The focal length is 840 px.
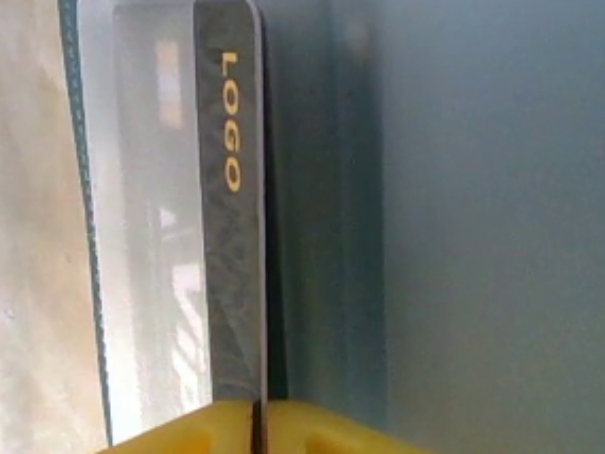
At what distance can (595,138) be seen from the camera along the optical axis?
78 millimetres

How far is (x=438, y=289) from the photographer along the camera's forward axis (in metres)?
0.10

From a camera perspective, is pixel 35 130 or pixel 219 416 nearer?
pixel 219 416

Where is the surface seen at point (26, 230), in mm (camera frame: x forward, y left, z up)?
(201, 67, -1)

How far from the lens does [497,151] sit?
0.285 ft

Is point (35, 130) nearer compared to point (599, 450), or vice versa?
point (599, 450)

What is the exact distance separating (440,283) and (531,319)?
0.01 m

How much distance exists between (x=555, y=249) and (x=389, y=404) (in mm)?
37

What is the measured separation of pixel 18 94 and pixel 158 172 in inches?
2.51

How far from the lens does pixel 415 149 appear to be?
0.10m

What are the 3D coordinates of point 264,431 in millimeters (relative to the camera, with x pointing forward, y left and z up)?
(86, 4, -20)

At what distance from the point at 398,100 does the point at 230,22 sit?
21 millimetres

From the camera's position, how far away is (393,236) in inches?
4.00

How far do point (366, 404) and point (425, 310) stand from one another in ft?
0.07

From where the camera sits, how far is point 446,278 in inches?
3.75

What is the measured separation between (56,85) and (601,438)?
0.13m

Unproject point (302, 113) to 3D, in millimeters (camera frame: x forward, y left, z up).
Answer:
(108, 0, 15)

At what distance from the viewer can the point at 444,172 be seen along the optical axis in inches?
3.65

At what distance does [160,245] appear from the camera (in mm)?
150

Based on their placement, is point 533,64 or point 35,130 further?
point 35,130

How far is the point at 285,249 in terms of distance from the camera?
113 millimetres
